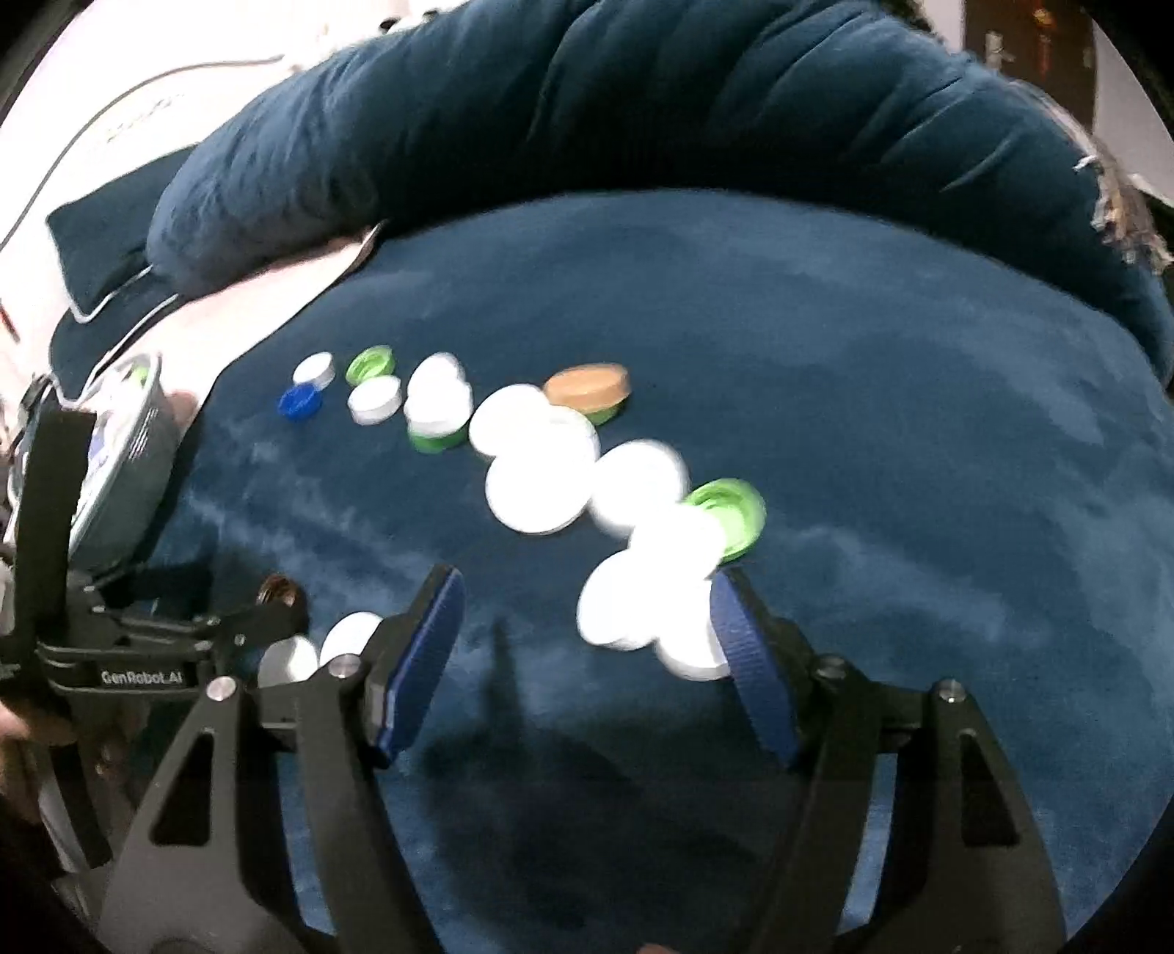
(1) What's the depth of the orange cap in this frame? Answer in m. Roughly is fine. Leave out the unit.
Solution: 0.20
(2) I want to know how far the blue cushion is from the camera. Answer in m. Roughly is fine. Leave out the unit.
Solution: 0.34
(3) The orange cap length? Answer in m. Roughly is fine. Leave out the unit.
Solution: 0.04
